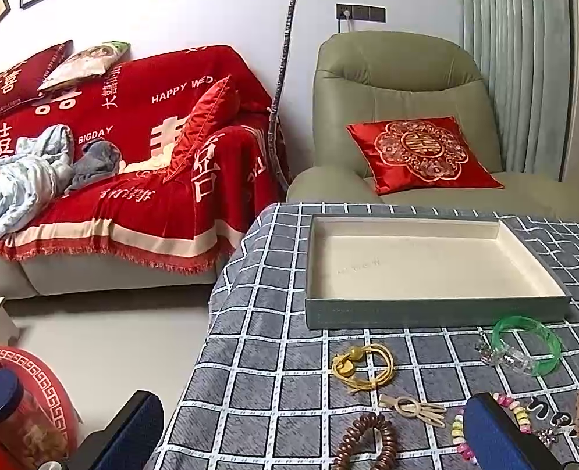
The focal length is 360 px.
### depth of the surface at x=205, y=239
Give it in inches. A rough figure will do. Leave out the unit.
40

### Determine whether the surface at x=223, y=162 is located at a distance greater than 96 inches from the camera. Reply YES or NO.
NO

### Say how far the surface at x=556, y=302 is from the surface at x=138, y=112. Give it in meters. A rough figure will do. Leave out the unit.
1.68

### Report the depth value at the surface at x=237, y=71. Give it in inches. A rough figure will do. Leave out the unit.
60

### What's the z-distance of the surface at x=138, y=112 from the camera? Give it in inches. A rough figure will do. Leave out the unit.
59

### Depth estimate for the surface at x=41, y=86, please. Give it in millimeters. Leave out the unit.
1386

